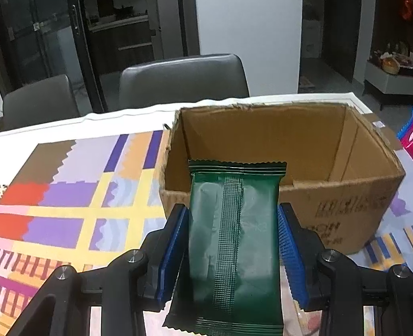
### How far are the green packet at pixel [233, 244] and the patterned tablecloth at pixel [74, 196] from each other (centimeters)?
roughly 42.2cm

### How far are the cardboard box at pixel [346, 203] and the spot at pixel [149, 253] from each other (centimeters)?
roughly 19.2cm

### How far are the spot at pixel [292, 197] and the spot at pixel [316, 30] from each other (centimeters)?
roughly 363.2cm

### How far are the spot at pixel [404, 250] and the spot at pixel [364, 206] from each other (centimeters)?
roughly 16.9cm

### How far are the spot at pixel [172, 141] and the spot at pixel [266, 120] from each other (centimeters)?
roughly 12.9cm

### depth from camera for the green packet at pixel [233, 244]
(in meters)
roughly 0.110m

